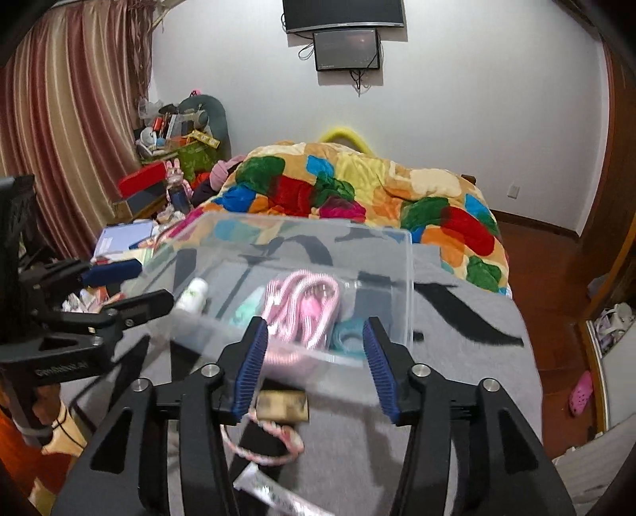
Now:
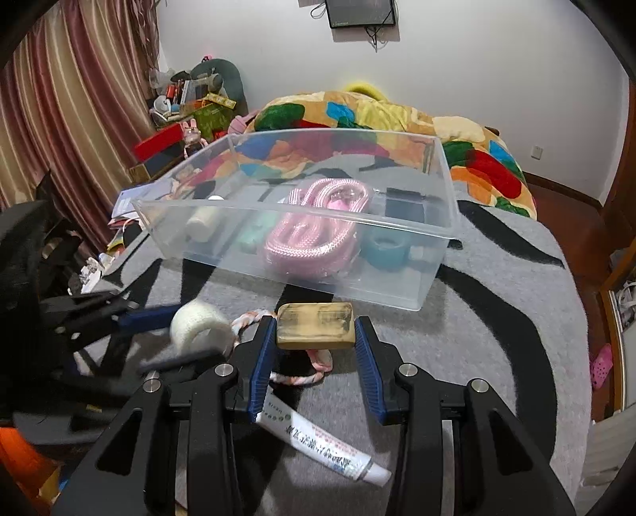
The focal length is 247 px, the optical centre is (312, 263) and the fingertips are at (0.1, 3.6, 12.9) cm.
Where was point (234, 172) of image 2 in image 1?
[214, 239]
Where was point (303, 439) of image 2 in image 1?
[283, 504]
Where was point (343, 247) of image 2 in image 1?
[313, 352]
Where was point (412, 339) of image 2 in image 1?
[369, 428]
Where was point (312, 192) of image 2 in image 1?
[287, 287]
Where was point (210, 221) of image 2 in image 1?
[194, 307]
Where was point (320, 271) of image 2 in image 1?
[293, 371]
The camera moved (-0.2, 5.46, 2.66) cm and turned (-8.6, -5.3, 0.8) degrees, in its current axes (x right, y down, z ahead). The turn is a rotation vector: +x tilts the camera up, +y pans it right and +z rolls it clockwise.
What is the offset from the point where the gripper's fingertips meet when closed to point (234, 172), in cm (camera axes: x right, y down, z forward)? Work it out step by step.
Match in image 1: (214, 239)
Lens distortion: too large to triangulate
Estimated depth ≈ 30.3 cm
Right of the camera ≈ -10.5 cm
Down from the camera ≈ -12.3 cm
From the fingertips = (right, down, depth) − fingertips = (-10.5, -12.3, 30.3) − (0.1, 3.6, 12.9) = (-10.6, -15.9, 17.4) cm
Would closing now pinch that exact spot? no
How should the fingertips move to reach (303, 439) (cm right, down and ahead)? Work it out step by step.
Match in image 1: (283, 504)
Lens distortion: too large to triangulate
Estimated depth ≈ 9.7 cm
Right of the camera ≈ -0.4 cm
Down from the camera ≈ 8.5 cm
From the fingertips = (right, down, depth) − fingertips = (-0.4, 8.5, 9.7) − (0.1, 3.6, 12.9) = (-0.5, 4.9, -3.2) cm
Would closing now pinch that exact spot? no
